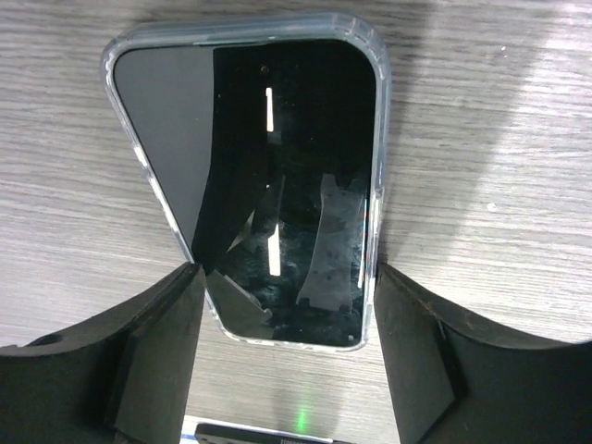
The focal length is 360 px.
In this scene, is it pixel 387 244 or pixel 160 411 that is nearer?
pixel 160 411

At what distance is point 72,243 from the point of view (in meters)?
0.170

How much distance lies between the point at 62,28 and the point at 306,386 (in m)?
0.233

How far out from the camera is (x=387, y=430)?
288mm

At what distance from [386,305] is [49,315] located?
0.219 meters

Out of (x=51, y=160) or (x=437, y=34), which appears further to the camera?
(x=51, y=160)

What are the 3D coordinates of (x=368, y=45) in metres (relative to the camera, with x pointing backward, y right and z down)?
(-0.086, 0.017, -0.042)

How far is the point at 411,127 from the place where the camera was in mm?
104

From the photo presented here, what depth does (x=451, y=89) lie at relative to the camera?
9.5 cm

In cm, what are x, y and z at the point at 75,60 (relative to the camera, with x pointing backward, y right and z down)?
(-10.5, -6.5, -4.8)

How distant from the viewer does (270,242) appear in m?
0.134

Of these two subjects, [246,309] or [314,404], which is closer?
[246,309]

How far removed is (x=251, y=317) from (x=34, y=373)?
12.5 centimetres

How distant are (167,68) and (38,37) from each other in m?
0.041

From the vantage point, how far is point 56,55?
10.5 cm

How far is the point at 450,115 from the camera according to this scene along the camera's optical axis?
0.328 ft

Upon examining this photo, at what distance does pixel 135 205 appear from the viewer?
5.69 inches
